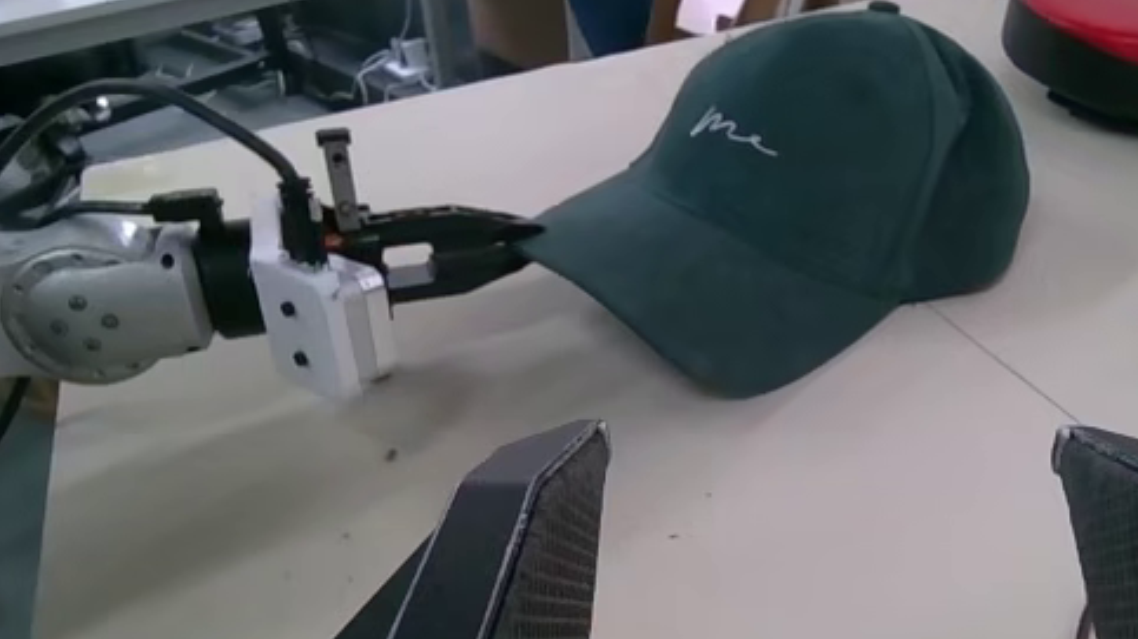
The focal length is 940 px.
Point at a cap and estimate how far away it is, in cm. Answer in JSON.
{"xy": [830, 178], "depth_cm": 44.7}
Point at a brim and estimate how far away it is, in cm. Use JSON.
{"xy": [724, 312], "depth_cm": 43.0}
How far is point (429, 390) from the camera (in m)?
0.435
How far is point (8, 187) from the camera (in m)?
0.355
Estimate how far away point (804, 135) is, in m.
0.446
